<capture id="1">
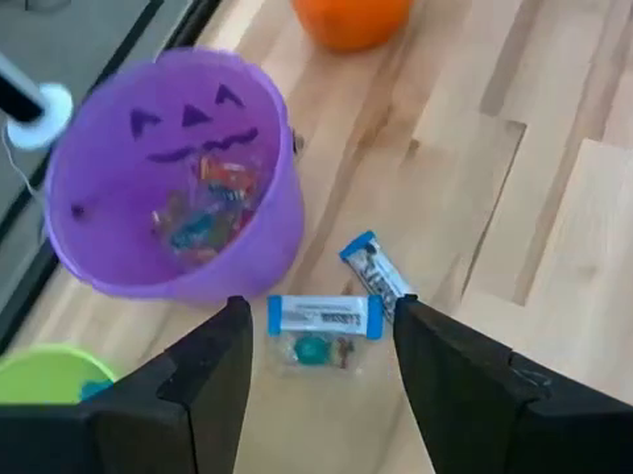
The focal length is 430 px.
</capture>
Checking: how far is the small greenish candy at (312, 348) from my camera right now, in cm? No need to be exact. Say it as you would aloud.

thirty-four centimetres

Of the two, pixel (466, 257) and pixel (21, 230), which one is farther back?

pixel (21, 230)

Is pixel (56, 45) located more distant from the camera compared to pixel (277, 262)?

yes

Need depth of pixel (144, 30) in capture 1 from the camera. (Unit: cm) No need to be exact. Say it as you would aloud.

one hundred seventy-three centimetres

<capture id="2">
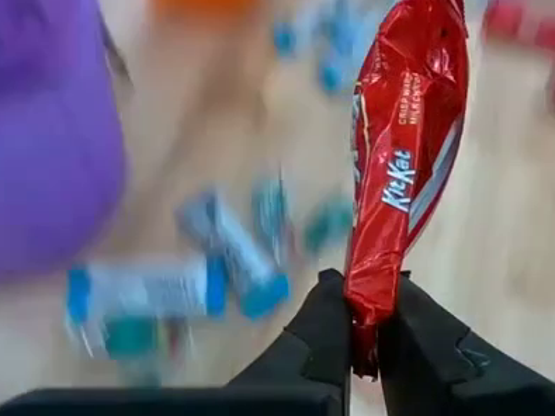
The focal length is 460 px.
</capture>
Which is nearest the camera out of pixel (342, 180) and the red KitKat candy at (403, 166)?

the red KitKat candy at (403, 166)

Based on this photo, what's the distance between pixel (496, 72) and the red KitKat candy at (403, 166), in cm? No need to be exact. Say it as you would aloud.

forty centimetres

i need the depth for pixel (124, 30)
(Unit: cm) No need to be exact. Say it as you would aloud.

forty-two centimetres

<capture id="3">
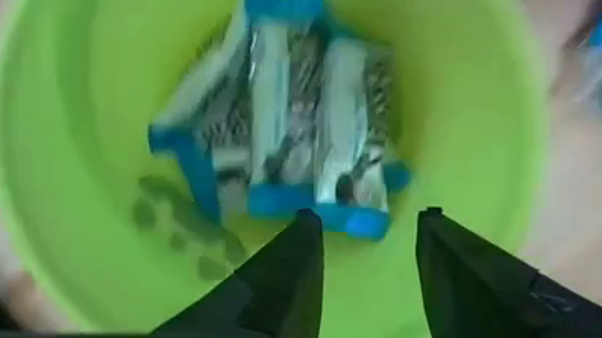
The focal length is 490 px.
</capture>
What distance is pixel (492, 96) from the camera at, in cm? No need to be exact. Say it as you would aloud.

fourteen centimetres

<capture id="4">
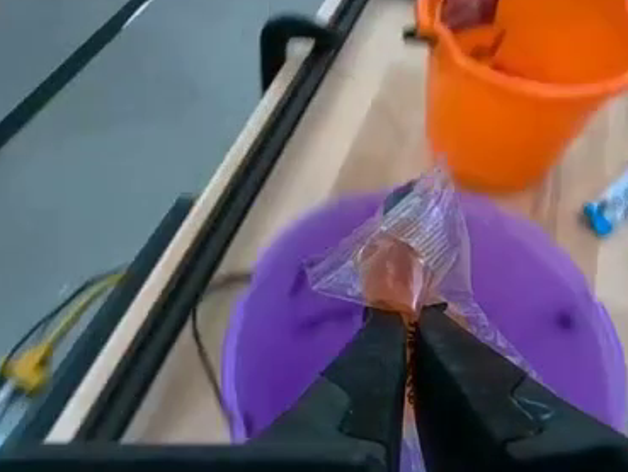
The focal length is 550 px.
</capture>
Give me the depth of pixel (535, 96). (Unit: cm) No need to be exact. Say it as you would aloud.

thirty-three centimetres

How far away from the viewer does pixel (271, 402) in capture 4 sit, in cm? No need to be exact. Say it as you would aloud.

twenty-nine centimetres

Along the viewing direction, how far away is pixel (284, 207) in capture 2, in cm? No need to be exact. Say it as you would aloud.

thirty-three centimetres

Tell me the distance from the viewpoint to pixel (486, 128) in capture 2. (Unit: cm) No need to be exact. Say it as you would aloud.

thirty-eight centimetres

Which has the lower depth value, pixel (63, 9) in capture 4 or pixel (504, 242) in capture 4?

pixel (504, 242) in capture 4

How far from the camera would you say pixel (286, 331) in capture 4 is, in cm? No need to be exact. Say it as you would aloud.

thirty-one centimetres

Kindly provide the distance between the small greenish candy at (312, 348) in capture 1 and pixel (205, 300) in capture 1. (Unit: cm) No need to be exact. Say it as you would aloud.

nine centimetres

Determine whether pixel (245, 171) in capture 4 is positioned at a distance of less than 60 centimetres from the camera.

yes

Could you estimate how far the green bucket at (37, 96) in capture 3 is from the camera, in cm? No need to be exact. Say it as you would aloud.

fifteen centimetres

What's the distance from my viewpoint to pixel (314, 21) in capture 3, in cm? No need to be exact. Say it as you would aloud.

twenty centimetres

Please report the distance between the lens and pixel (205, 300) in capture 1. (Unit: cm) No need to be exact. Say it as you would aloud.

thirty-two centimetres

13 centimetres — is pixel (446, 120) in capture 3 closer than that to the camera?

no

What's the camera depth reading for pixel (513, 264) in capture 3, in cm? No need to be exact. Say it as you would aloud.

eight centimetres

